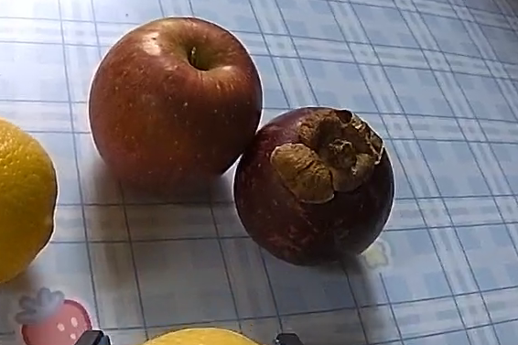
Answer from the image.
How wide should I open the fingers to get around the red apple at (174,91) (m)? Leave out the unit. 0.062
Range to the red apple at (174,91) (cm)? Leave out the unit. 22.3
